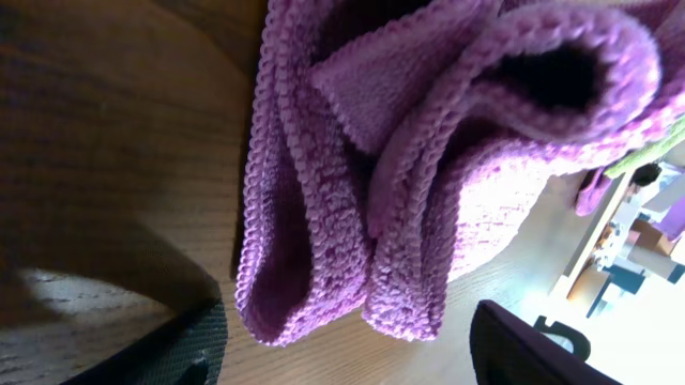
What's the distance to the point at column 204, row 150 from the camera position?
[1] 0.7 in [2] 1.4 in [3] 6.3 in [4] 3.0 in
4

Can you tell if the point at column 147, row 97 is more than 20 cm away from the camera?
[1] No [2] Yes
1

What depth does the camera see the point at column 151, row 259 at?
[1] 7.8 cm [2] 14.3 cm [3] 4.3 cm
1

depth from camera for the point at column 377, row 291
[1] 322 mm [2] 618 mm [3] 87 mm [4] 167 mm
3

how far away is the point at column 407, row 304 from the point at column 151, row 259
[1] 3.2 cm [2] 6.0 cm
2

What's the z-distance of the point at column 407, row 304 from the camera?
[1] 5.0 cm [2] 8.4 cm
2

